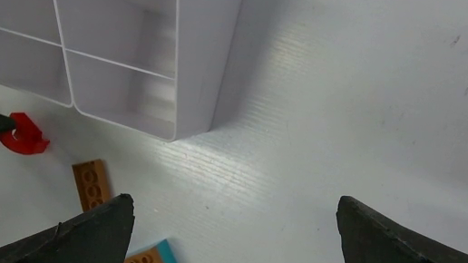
**If the orange-brown brick seen at (92, 184) were shoved to the left across the picture, would it head toward the edge or the middle?
Options: the edge | the middle**
the edge

**Would a leftward sideways sweep of the gripper, in the camera's view, be the direction that could clip the orange-brown brick seen at (92, 184)?
Options: yes | no**
yes

**From the camera's view, which side of the small red lego seen at (24, 135), right or left, is farther from the gripper?
Options: left | right**
left

